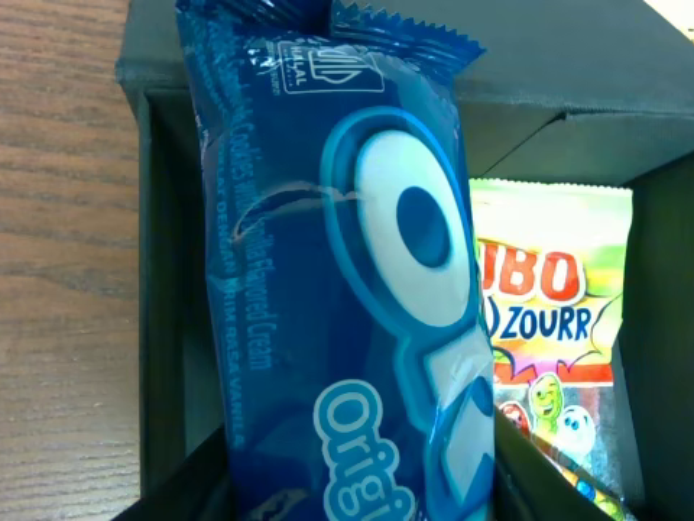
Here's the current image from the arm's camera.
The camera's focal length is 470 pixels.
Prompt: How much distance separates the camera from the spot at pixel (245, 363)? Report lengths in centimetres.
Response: 6 centimetres.

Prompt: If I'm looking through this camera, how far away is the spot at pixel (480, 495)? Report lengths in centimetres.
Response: 7 centimetres.

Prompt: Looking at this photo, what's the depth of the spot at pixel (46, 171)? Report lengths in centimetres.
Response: 18 centimetres.

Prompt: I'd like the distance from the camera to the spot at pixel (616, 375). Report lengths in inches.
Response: 8 inches.

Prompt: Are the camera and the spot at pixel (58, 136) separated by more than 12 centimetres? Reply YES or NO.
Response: YES.

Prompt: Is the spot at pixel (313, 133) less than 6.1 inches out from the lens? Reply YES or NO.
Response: YES.

